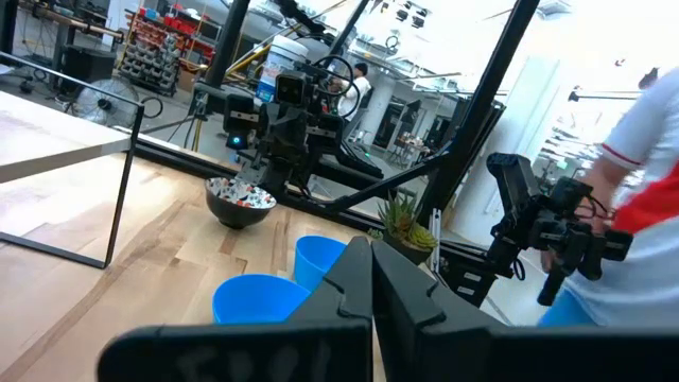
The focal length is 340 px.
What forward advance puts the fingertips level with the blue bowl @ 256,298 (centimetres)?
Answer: 24.8
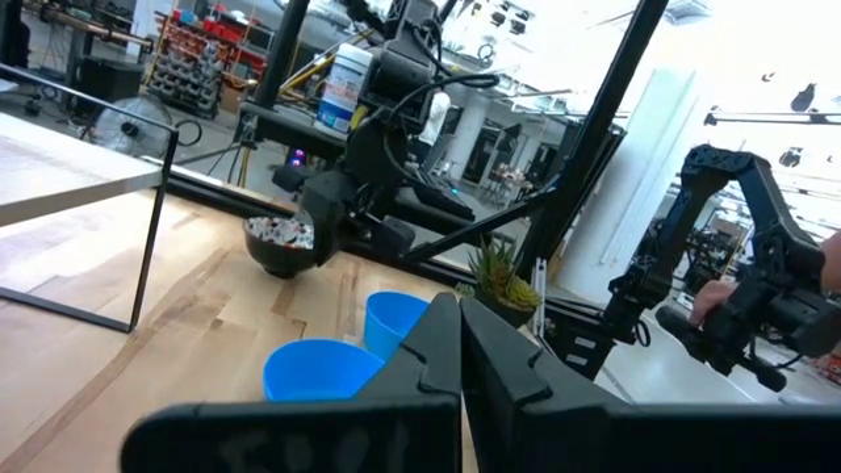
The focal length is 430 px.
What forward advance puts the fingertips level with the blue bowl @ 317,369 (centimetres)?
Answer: 25.0
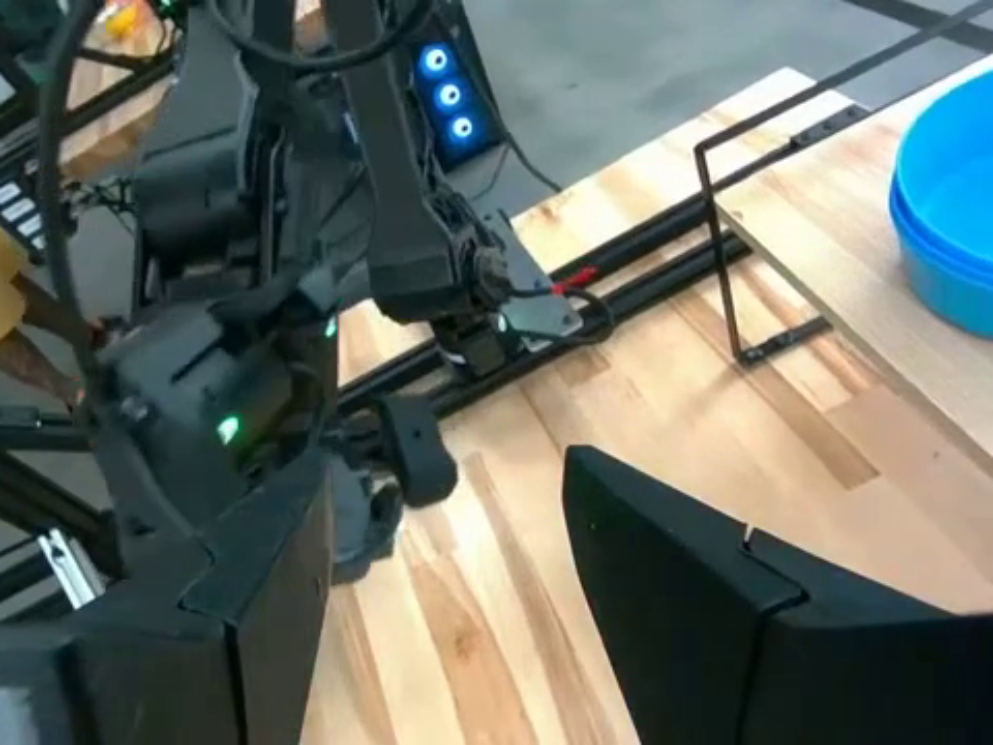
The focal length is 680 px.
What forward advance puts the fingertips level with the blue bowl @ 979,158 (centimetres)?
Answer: 22.8
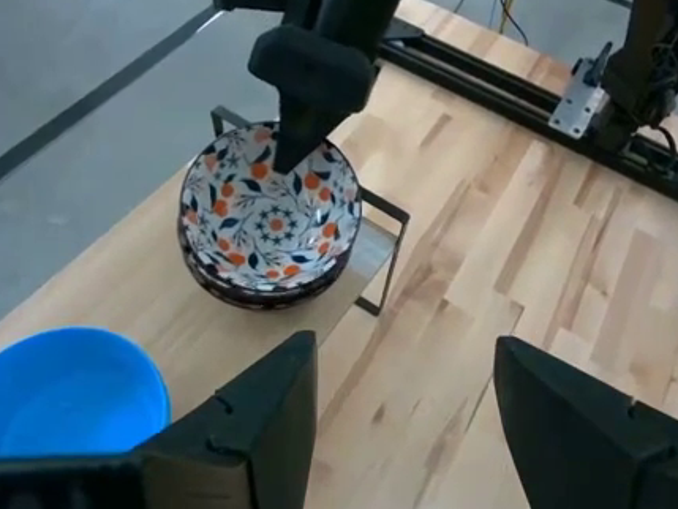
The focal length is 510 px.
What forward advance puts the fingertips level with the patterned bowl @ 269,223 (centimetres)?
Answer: 28.8
